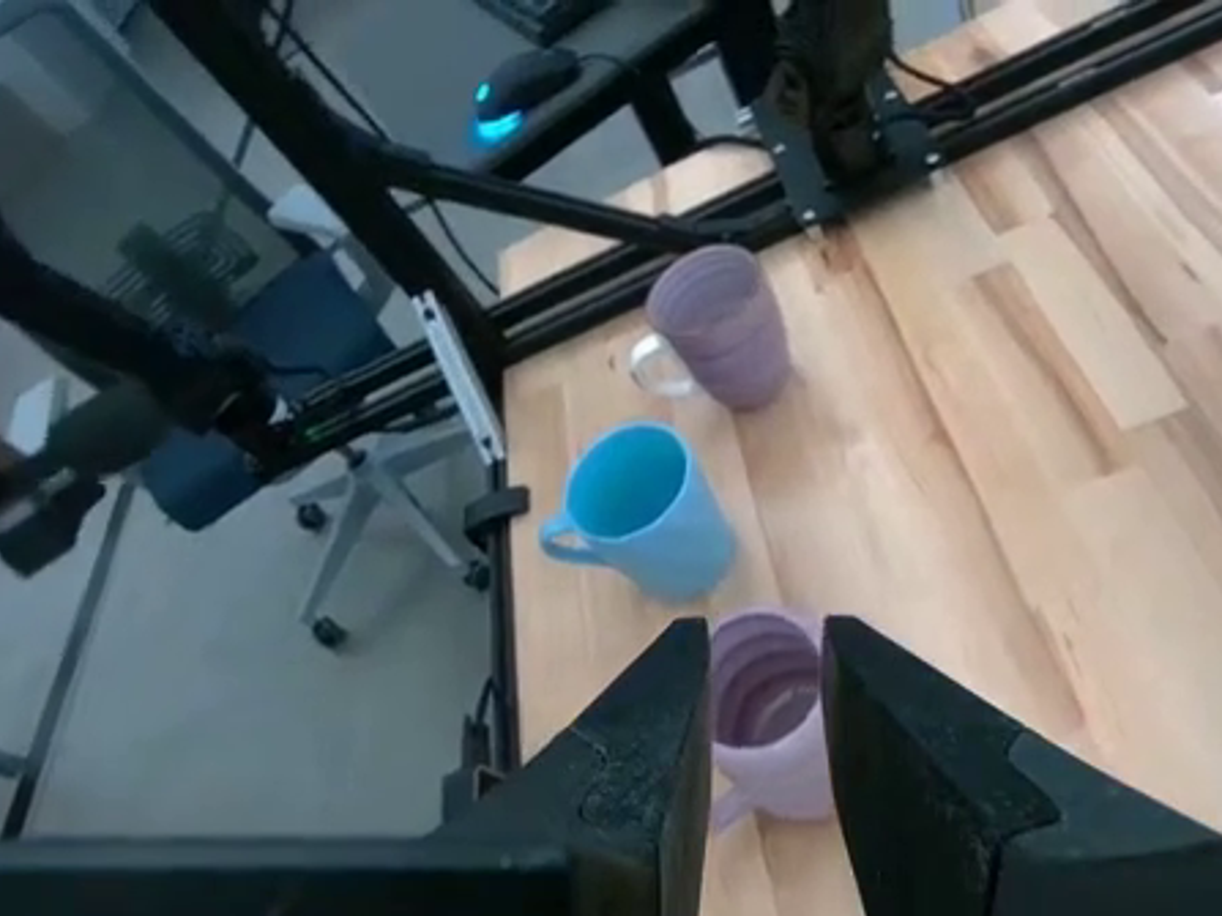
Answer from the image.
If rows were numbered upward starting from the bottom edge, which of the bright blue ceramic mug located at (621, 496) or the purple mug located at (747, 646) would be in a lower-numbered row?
The purple mug
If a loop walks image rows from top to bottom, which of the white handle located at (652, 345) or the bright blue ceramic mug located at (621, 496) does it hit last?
The bright blue ceramic mug
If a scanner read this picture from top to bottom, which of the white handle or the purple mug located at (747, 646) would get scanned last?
The purple mug
